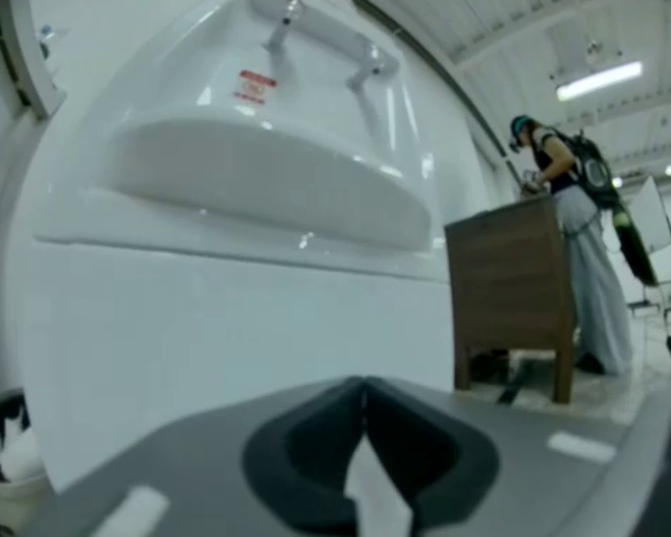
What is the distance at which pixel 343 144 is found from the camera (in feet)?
0.624

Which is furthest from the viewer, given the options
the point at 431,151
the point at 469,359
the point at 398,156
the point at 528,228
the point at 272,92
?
the point at 431,151

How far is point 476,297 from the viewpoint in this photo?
730 mm

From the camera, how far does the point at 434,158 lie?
3.347 ft

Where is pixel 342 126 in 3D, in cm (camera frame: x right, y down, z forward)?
(0.4, -14.8, 19.5)

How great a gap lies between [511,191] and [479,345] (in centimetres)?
329.1

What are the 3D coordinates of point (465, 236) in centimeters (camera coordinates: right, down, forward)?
(55.4, -14.2, 79.7)

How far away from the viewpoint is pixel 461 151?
1.329 m

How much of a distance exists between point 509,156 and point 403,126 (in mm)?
3936

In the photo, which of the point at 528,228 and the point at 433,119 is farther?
the point at 433,119

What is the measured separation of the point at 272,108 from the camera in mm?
156

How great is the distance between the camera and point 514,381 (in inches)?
26.14

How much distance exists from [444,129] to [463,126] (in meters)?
0.679

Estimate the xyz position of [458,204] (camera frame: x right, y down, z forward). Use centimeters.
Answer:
(70.9, -38.2, 107.6)

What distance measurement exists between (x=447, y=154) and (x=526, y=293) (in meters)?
1.018

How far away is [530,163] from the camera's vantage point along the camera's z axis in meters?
2.514

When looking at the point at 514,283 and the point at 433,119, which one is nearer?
the point at 514,283

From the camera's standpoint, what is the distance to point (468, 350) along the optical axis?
73.8 centimetres

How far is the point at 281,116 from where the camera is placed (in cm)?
15.9

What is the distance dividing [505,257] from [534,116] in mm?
3221

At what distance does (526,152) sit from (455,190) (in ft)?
9.757

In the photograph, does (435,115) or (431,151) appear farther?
(435,115)

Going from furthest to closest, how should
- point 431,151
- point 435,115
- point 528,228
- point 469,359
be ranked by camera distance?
point 435,115 → point 431,151 → point 469,359 → point 528,228
